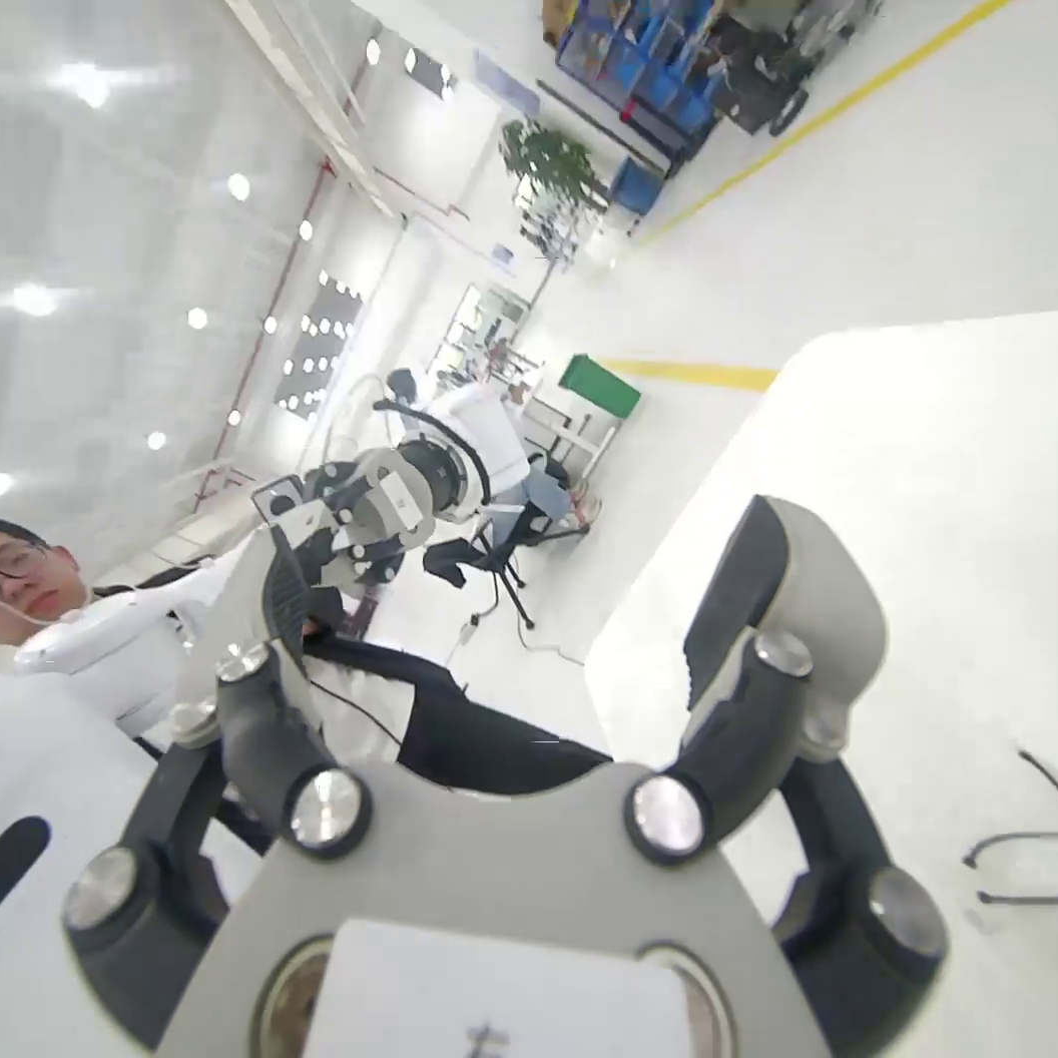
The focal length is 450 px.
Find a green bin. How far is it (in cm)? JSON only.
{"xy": [585, 376], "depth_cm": 284.8}
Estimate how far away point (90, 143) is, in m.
4.66
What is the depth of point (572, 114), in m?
4.91
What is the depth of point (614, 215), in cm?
589.8
